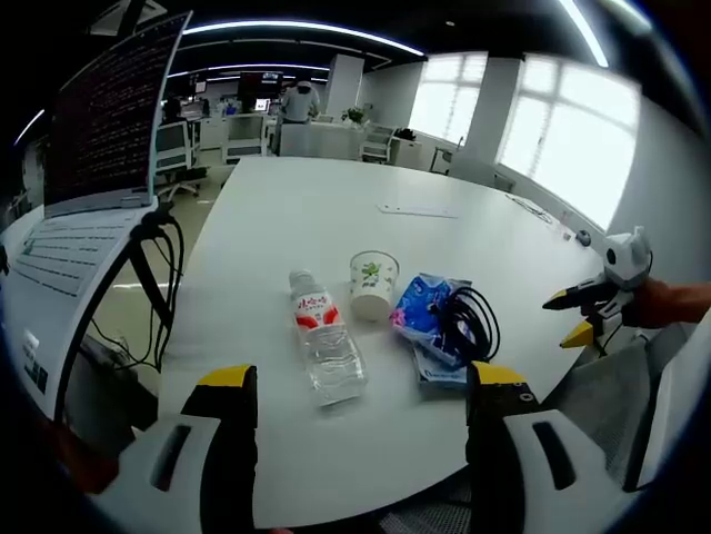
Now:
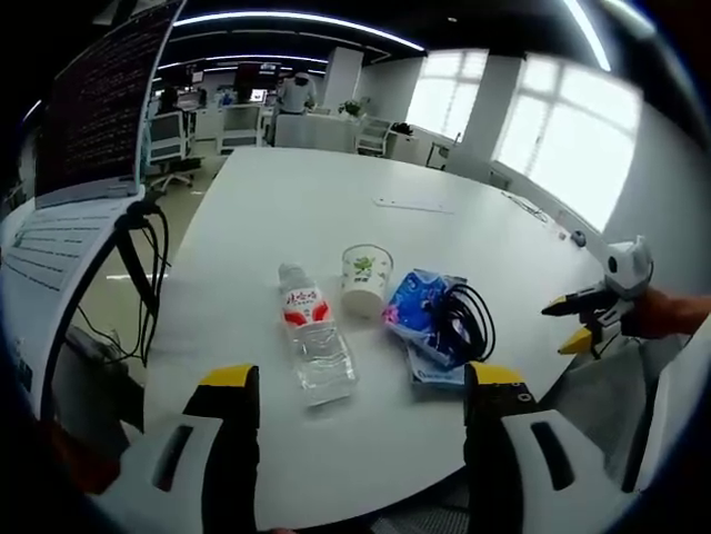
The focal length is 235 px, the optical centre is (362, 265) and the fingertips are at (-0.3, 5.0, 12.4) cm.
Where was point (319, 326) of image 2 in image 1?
[329, 329]
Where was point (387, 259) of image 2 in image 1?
[393, 265]
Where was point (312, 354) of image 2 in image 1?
[324, 355]
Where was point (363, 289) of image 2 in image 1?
[371, 294]
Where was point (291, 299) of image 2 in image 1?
[302, 304]
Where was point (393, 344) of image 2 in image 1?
[401, 346]
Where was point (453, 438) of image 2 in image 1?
[458, 436]
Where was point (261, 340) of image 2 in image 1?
[273, 344]
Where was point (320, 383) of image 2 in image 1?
[331, 383]
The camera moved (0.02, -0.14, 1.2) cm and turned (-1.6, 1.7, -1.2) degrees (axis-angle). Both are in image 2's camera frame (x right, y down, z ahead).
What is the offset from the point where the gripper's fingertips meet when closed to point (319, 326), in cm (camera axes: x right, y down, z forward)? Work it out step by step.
Match in image 1: (329, 329)
Lens distortion: small
Corrected for the turn = (329, 329) rotated by (1.6, -1.7, 1.2) degrees = (321, 322)
Parallax in y = 322 − 326 = -4 px, too small to triangulate
Depth ≈ 21.4 cm
Right of the camera ≈ -4.1 cm
Down from the camera ≈ 5.7 cm
Offset = (right, down, depth) − fingertips = (-4.1, 5.7, 21.4) − (-0.3, 5.0, 12.4) = (-3.8, 0.7, 9.0) cm
Between the fingers? no
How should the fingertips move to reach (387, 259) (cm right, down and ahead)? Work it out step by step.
Match in image 1: (393, 265)
Lens distortion: small
Corrected for the turn = (393, 265) rotated by (1.6, -1.7, 1.2) degrees = (386, 259)
Parallax in x = 386 − 387 = -1 px, too small to triangulate
Depth ≈ 31.9 cm
Right of the camera = (x − centre x) × depth / focal length = (387 − 362) × 31.9 / 235 = 3.4 cm
Down from the camera = (y − centre y) × depth / focal length = (259 − 265) × 31.9 / 235 = -0.8 cm
Offset = (right, down, depth) − fingertips = (3.4, -0.8, 31.9) − (-0.3, 5.0, 12.4) = (3.7, -5.8, 19.5) cm
Between the fingers? no
